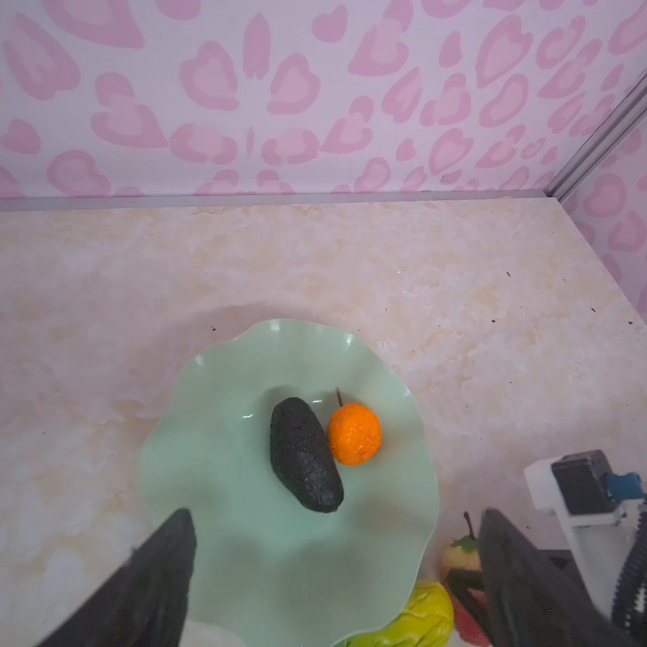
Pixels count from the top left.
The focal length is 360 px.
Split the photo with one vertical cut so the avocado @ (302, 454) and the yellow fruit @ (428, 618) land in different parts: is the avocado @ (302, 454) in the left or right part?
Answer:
left
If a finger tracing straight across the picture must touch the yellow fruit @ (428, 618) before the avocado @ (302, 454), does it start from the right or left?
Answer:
right
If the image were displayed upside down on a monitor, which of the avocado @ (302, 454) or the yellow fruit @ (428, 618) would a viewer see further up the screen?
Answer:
the yellow fruit
